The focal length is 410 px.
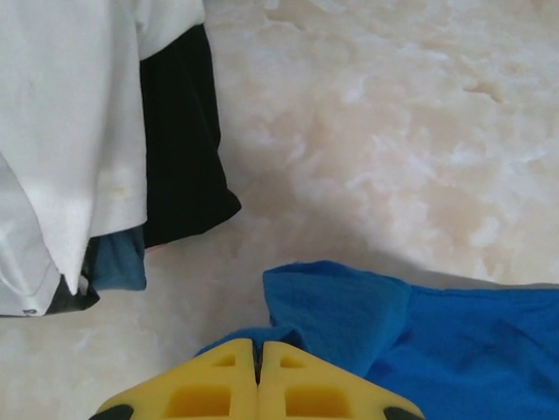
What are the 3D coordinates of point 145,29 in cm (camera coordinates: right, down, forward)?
(-7.0, -9.4, 20.8)

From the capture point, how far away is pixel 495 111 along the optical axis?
30.6cm

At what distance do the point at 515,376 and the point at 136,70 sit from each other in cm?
29.5

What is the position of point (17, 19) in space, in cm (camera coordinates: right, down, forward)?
(-11.1, -8.1, 16.4)

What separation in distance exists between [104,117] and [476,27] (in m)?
0.285

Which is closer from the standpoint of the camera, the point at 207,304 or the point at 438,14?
the point at 207,304

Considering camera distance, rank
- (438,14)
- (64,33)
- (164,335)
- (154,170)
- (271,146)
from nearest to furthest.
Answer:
(64,33) < (154,170) < (164,335) < (271,146) < (438,14)

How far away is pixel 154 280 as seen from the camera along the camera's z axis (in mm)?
272

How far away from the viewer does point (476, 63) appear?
312mm

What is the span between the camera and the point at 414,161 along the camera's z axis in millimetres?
297

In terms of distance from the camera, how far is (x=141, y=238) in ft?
0.733

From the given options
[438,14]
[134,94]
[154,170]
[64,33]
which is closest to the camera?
[64,33]

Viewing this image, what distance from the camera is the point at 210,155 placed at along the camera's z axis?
0.827 feet

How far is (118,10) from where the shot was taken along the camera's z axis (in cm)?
17.9

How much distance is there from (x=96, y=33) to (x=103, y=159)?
5.4 cm

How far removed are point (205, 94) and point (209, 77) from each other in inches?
0.59

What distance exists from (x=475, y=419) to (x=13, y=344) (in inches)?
12.17

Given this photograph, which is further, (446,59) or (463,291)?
(446,59)

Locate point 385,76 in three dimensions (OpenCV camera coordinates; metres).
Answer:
(0.079, -0.099, 0.306)

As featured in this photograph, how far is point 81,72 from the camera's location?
0.559ft

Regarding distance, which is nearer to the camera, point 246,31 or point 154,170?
point 154,170

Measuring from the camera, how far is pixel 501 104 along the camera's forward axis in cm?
30.7

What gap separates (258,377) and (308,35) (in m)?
0.286
